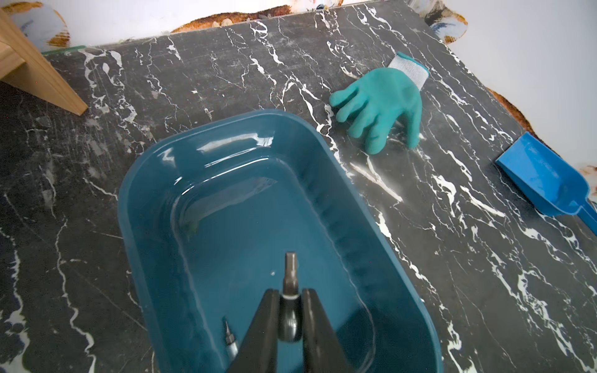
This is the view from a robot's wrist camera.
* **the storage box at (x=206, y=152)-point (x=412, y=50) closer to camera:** The storage box at (x=206, y=152)
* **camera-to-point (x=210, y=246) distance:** 19.4 cm
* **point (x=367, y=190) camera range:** 25.9 cm
